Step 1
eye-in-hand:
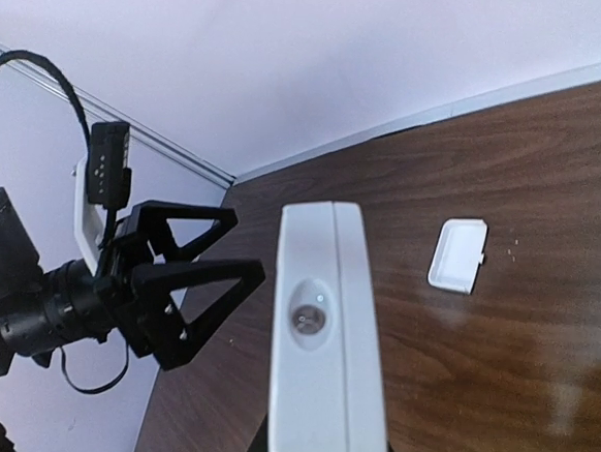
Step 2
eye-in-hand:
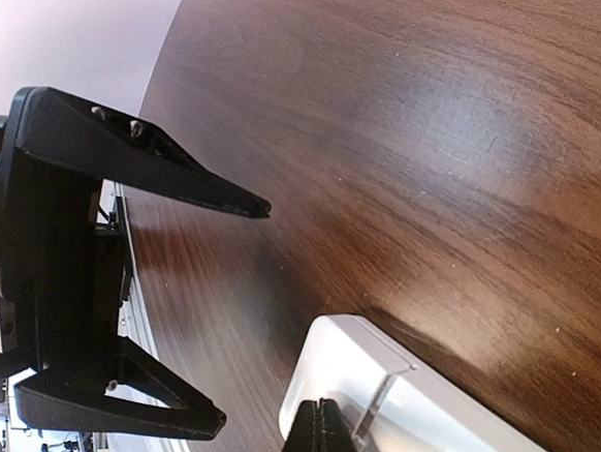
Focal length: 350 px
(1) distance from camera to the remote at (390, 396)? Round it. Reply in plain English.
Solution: About 0.08 m.
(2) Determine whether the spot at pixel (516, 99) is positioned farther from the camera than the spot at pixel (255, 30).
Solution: No
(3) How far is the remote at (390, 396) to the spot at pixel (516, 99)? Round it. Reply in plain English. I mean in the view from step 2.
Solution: About 0.09 m apart.
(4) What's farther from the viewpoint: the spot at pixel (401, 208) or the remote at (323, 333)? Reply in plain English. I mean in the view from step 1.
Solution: That's the spot at pixel (401, 208).
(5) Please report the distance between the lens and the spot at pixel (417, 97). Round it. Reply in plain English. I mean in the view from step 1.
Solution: I'd say 0.37 m.
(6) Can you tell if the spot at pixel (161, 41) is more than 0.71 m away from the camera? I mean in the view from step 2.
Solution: No
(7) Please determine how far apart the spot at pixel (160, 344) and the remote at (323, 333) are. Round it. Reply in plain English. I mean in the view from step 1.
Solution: 0.17 m
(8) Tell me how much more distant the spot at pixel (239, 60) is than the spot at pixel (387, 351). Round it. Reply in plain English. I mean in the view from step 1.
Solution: Estimated 0.15 m.
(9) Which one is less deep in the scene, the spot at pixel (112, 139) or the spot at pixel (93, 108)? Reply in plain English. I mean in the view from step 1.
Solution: The spot at pixel (112, 139) is the nearer one.
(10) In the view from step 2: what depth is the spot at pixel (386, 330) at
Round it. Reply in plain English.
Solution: The depth is 0.11 m.
